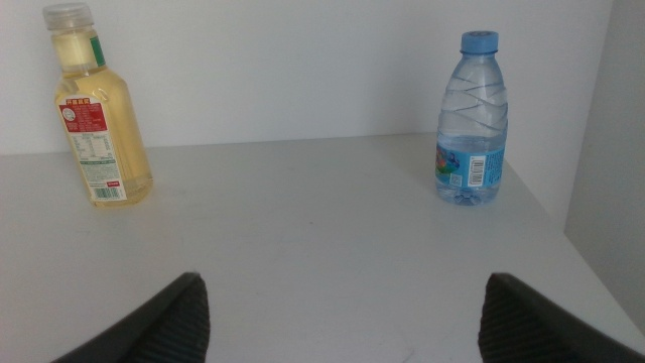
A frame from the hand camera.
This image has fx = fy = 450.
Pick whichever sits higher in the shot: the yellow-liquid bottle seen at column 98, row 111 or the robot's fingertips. The yellow-liquid bottle seen at column 98, row 111
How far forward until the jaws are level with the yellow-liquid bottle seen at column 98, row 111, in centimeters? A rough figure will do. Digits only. 34
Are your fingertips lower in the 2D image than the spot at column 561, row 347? No
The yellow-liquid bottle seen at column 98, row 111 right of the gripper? No
